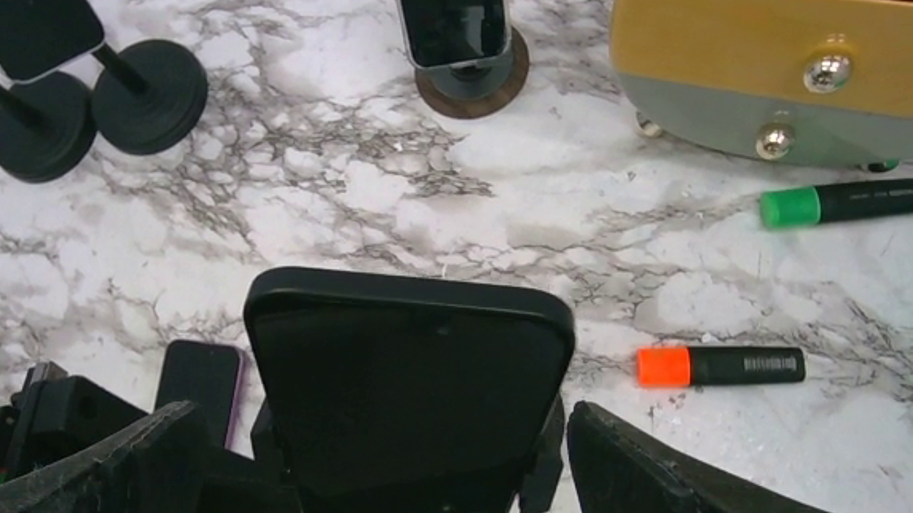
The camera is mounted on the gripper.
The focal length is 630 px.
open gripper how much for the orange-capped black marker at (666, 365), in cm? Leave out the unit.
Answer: 2.6
